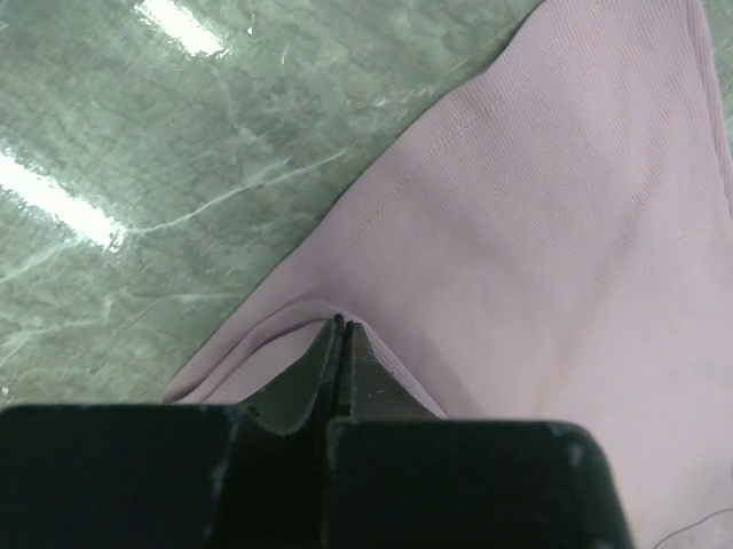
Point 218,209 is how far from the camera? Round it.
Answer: 17 cm.
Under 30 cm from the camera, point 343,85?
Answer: Yep.
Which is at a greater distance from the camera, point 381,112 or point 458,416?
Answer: Point 458,416.
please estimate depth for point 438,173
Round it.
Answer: 19 cm.
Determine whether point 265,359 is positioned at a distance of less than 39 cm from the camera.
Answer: Yep.
